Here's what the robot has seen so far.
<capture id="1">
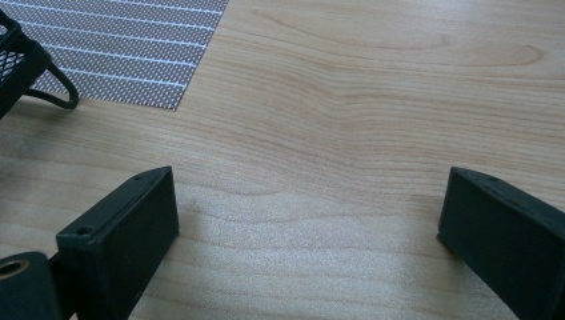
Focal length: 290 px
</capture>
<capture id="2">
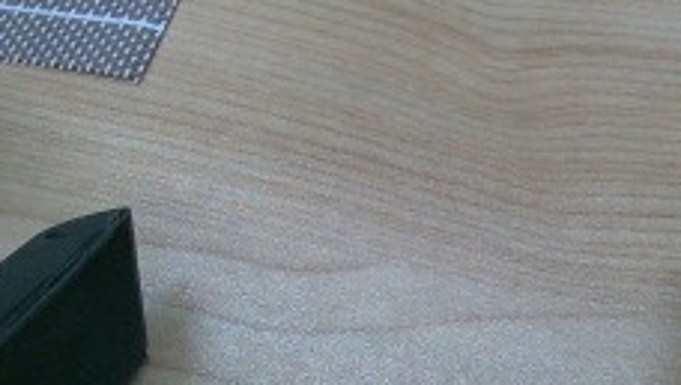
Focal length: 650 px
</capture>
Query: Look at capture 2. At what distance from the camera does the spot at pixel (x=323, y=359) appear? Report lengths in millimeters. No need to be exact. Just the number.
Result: 97
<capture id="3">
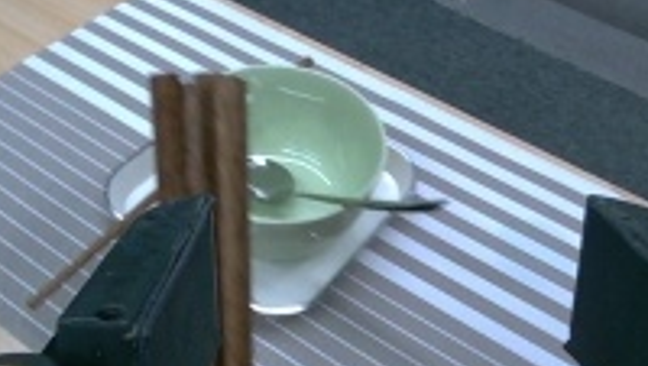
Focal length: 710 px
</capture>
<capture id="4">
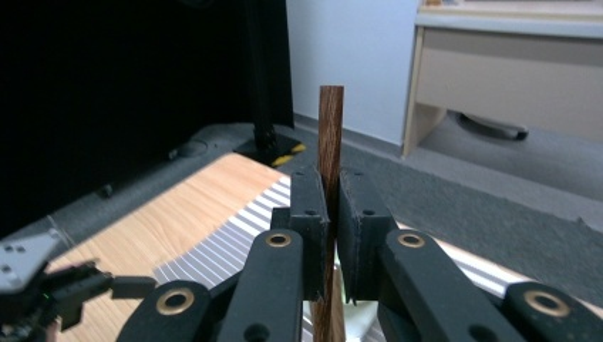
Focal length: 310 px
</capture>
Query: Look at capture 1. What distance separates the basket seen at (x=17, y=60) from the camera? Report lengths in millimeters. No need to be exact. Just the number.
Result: 94
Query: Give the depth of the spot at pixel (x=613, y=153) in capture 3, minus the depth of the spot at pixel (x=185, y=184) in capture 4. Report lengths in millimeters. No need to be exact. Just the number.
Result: 675
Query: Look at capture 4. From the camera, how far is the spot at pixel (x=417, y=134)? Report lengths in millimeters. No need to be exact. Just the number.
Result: 1670
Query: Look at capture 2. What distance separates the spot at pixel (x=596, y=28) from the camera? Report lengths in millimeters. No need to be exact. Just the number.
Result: 123
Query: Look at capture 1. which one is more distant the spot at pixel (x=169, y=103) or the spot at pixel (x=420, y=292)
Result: spot at pixel (x=169, y=103)
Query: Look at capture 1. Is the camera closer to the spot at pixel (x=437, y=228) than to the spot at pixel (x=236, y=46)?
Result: yes
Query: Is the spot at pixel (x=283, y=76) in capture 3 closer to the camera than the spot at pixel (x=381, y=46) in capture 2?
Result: no
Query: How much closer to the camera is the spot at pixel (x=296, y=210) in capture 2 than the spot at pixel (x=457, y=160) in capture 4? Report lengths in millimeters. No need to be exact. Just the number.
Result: 1469
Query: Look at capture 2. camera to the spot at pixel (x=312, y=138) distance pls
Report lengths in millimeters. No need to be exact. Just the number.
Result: 115
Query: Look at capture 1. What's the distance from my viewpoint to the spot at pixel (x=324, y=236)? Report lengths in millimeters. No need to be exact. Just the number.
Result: 97
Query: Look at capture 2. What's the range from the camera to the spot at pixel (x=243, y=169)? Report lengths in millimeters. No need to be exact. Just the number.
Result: 113
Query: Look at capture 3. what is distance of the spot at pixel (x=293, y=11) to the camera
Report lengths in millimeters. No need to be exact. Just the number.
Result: 1560
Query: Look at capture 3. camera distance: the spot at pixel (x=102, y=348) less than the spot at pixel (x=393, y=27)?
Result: yes
